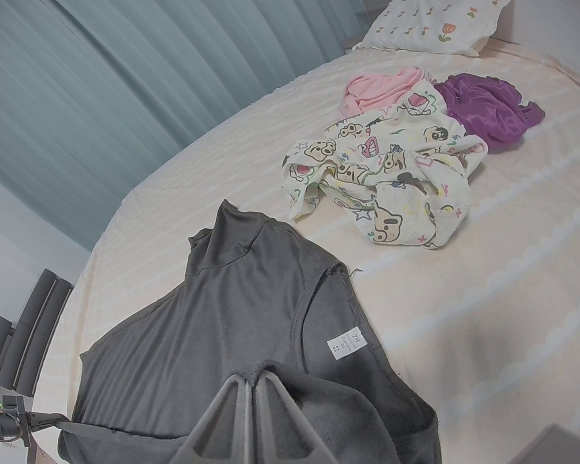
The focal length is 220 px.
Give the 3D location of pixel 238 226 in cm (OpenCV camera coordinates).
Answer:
(-8.8, -1.1, 36.7)

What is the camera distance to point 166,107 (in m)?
1.24

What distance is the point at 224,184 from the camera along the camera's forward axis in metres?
0.53

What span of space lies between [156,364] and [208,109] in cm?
153.0

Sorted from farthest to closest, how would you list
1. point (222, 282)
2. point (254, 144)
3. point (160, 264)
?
point (254, 144) > point (160, 264) > point (222, 282)

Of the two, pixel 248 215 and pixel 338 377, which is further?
pixel 248 215

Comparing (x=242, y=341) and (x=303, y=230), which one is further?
(x=303, y=230)

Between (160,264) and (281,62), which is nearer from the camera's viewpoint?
(160,264)

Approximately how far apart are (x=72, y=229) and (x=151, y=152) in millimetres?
1428

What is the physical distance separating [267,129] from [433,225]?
59.3cm

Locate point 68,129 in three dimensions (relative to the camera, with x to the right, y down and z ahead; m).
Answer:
(-1.650, -0.894, 1.077)

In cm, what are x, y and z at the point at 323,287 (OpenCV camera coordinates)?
(3.8, 6.0, 23.5)

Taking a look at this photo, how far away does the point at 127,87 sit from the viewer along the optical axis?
1067 millimetres

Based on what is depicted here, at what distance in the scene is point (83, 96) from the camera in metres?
0.99

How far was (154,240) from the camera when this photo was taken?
0.53 m

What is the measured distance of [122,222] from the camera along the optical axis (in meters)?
0.83

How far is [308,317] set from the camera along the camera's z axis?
8.67 inches

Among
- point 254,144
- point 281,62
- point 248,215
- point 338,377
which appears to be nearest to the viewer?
point 338,377

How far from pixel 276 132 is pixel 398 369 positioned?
613 mm

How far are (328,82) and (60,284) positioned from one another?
8.672 ft

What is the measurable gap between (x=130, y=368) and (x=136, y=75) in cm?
165.7

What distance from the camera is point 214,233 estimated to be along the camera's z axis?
360 millimetres

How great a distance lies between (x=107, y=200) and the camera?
157.7 centimetres
